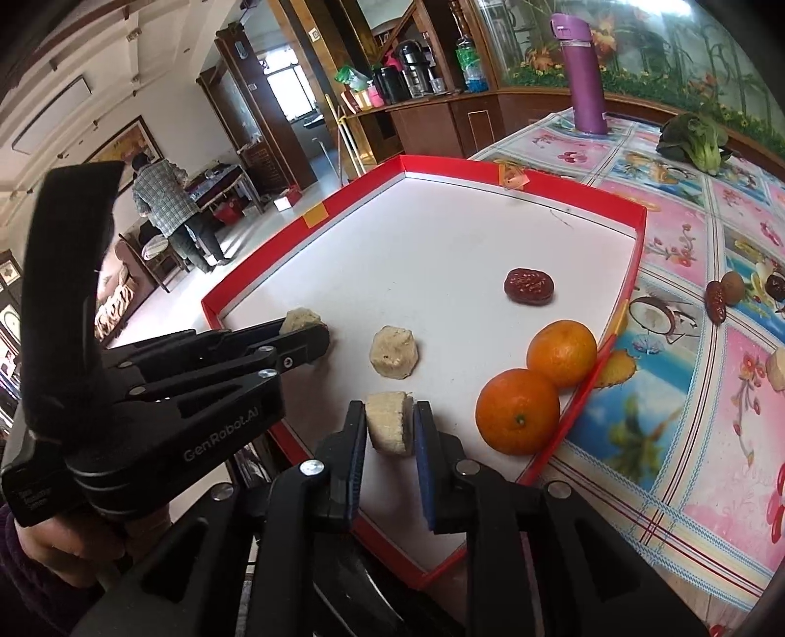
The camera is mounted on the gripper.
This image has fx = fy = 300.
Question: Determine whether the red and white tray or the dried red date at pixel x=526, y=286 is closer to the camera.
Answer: The dried red date

